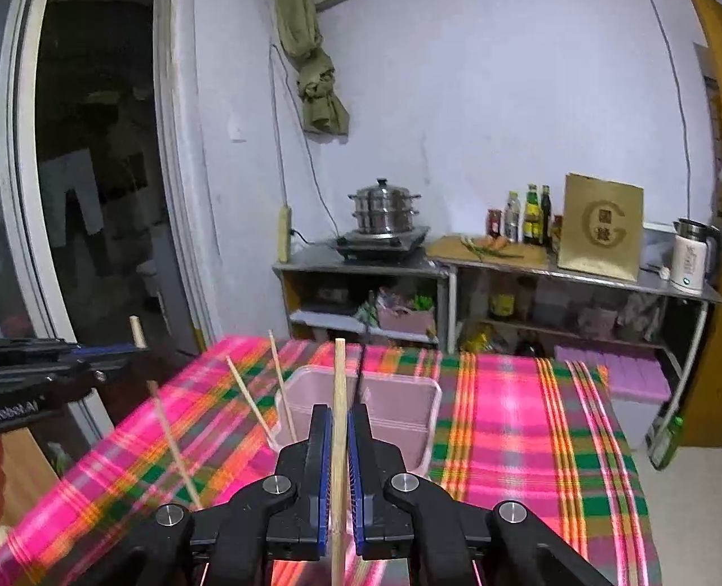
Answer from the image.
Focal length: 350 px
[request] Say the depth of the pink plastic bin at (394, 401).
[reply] The pink plastic bin at (394, 401) appears at a camera distance of 0.33 metres.
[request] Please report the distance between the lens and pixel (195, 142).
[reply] The estimated depth of pixel (195, 142) from the camera is 1.07 metres.
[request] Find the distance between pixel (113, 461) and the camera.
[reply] In this image, the depth of pixel (113, 461) is roughly 0.38 metres.
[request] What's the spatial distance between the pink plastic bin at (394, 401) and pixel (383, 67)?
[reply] The distance from the pink plastic bin at (394, 401) to pixel (383, 67) is 1.62 metres.
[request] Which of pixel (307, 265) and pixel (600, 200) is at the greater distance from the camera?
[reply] Checking pixel (307, 265) against pixel (600, 200), the farther from the camera turns out to be pixel (307, 265).
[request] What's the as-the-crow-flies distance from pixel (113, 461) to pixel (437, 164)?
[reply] The real-world distance between pixel (113, 461) and pixel (437, 164) is approximately 1.58 metres.
